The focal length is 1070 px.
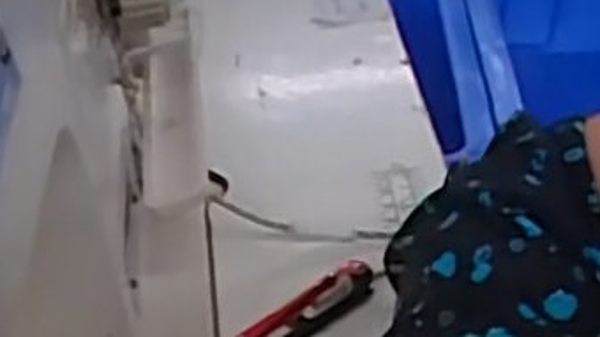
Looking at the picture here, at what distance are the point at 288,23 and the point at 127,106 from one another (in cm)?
22.9

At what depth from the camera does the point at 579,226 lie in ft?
1.138

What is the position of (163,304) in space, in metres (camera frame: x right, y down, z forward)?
(-0.060, 0.060, 0.469)

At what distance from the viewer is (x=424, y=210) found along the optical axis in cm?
39.7

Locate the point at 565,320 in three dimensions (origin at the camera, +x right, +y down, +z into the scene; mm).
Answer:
(80, 46, 328)

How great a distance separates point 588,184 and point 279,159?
1.604 feet

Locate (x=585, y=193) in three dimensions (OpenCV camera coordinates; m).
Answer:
(0.092, 0.008, 0.354)

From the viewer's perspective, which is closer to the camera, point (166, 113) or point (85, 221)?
point (85, 221)

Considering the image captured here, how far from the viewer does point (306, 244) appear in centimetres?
46.6

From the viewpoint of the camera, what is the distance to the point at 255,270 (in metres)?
0.473

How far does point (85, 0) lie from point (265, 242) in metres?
0.146

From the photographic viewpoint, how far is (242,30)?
2.125 feet

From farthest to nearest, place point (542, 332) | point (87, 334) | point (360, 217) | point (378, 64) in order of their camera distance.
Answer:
point (378, 64) > point (360, 217) > point (87, 334) > point (542, 332)

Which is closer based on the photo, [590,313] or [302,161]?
[590,313]

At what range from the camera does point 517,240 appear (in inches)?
13.60

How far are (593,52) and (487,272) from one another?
0.826m

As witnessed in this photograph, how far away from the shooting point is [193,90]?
1.405 ft

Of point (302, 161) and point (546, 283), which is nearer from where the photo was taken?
point (546, 283)

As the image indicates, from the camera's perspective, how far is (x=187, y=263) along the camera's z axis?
18.22 inches

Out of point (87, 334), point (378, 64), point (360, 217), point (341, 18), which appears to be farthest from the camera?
point (378, 64)

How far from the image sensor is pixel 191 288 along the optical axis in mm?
468

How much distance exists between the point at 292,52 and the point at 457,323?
36.7cm

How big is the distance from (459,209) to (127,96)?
0.140 m
